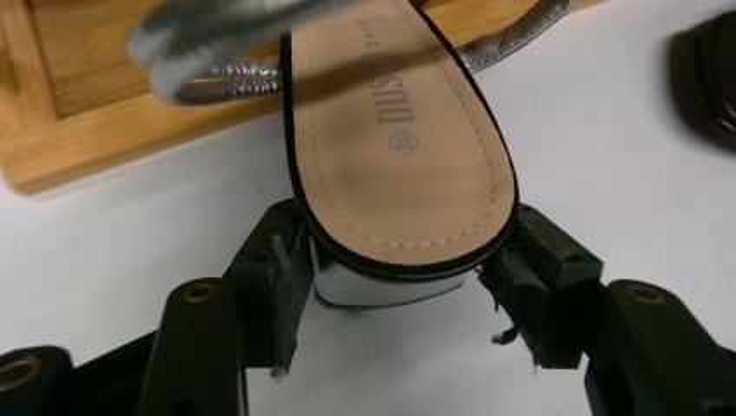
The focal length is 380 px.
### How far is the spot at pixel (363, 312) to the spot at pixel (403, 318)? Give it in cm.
1.5 centimetres

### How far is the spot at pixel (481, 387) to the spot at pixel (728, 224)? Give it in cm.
13.6 centimetres

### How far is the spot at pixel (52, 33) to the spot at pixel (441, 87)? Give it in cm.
16.4 centimetres

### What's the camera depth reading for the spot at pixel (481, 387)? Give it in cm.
13.3 centimetres

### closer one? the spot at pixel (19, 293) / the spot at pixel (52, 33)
the spot at pixel (19, 293)

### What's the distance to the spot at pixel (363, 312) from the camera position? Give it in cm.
13.7 centimetres

